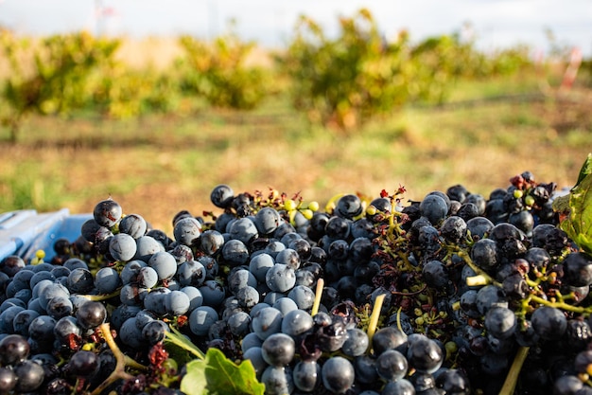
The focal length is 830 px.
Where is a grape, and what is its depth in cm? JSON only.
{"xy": [425, 354], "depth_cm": 29.8}
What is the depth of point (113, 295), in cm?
34.4
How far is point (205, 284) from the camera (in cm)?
34.9
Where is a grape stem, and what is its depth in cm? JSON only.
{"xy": [374, 317], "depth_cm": 31.4}
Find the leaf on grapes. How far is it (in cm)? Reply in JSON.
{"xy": [182, 343], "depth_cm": 31.6}
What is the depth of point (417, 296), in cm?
34.2
